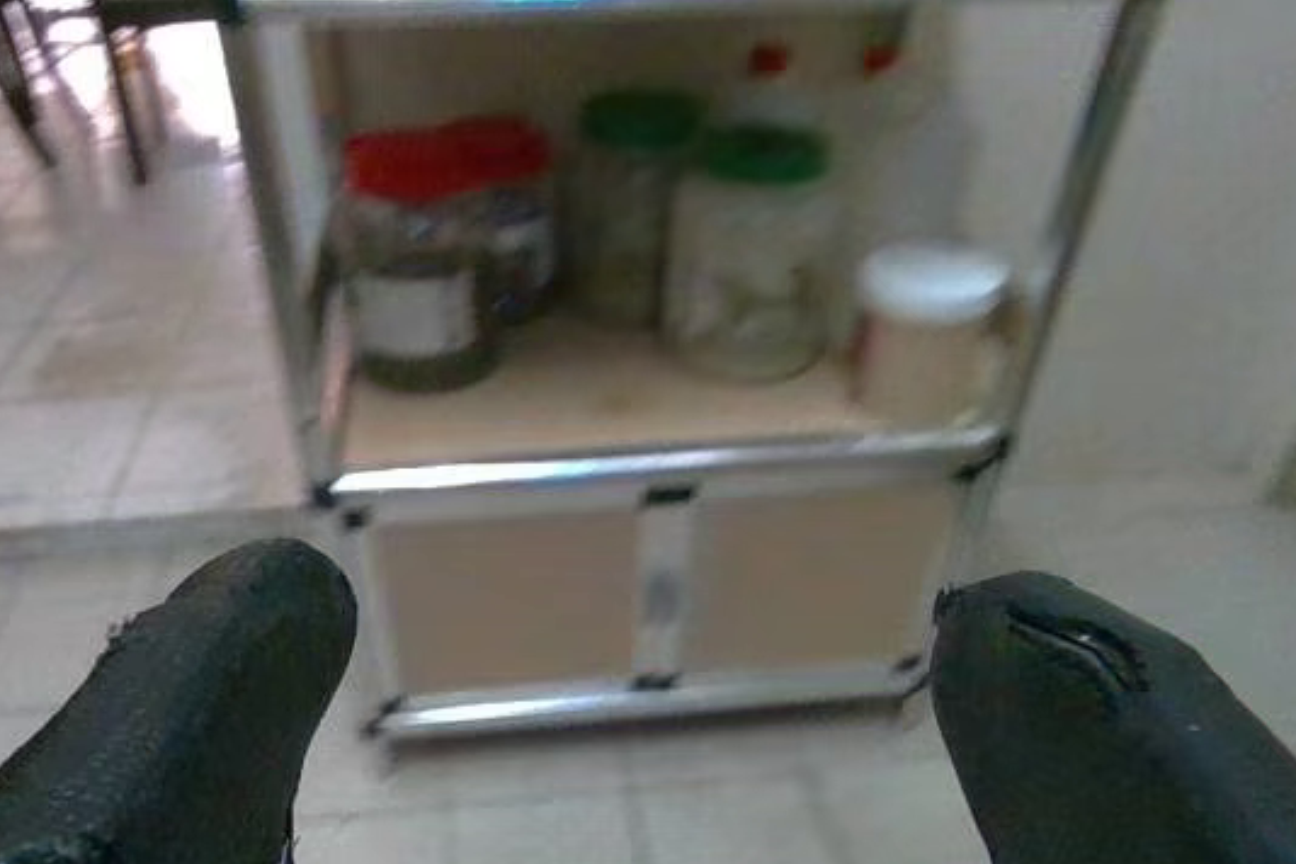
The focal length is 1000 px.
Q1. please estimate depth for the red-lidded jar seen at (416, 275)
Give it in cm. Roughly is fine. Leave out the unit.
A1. 83

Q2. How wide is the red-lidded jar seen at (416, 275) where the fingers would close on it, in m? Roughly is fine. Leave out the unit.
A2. 0.12

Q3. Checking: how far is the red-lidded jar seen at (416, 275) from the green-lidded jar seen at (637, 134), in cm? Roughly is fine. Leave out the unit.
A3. 24

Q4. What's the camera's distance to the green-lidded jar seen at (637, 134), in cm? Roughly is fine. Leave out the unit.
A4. 87

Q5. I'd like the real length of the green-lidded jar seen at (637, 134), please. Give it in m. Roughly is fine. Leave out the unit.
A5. 0.21

